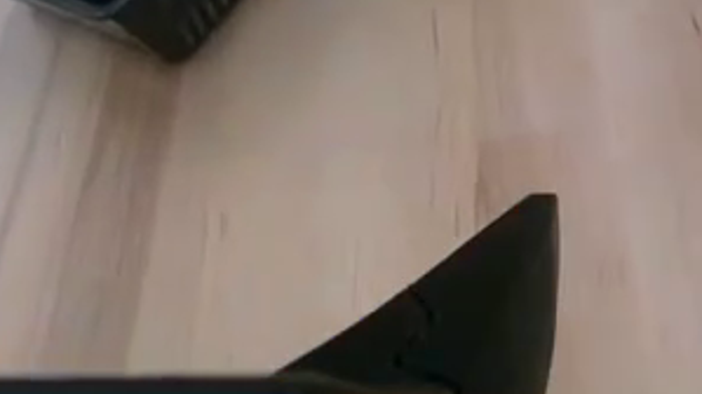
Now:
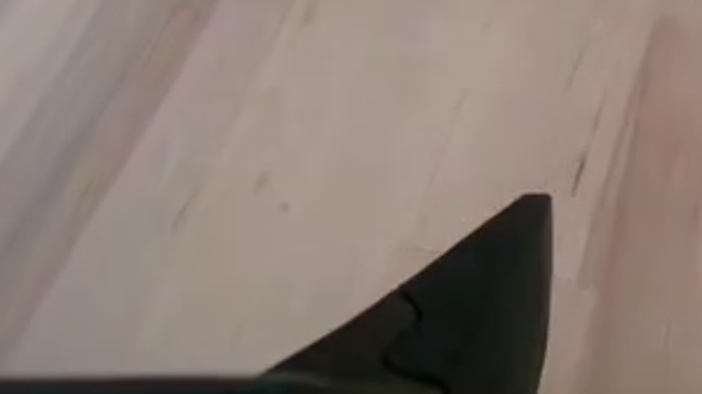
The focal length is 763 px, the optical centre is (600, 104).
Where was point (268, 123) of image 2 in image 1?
[219, 315]
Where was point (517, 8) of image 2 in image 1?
[377, 167]
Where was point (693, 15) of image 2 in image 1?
[504, 129]
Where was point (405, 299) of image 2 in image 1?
on the gripper
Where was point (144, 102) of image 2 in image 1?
[119, 333]
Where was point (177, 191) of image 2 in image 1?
hidden
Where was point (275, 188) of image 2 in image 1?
[240, 360]
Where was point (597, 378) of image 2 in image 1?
out of view
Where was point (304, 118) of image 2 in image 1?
[245, 302]
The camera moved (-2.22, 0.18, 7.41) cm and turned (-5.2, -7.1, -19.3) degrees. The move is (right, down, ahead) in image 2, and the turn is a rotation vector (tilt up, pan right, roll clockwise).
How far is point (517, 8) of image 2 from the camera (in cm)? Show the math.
Match in image 1: (377, 167)
Lens distortion: small
Corrected for the turn = (377, 167) rotated by (5.2, 7.1, 19.3) degrees = (478, 38)
Disparity in x = 478 − 517 = -39 px
Pixels from centre = 478 − 600 = -122 px
Depth = (focal length × move right − pixels from centre × move ahead) / disparity = (763 × (-2.22) − (-122) × 7.41) / (-39) = (-1693.86 − (-904.02)) / (-39) = -789.84 / (-39) = 20.3 cm
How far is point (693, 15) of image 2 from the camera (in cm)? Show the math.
Match in image 1: (504, 129)
Lens distortion: small
Corrected for the turn = (504, 129) rotated by (5.2, 7.1, 19.3) degrees = (606, 44)
Disparity in x = 606 − 693 = -87 px
Pixels from centre = 606 − 600 = 6 px
Depth = (focal length × move right − pixels from centre × move ahead) / disparity = (763 × (-2.22) − 6 × 7.41) / (-87) = (-1693.86 − 44.46) / (-87) = -1738.32 / (-87) = 20.0 cm
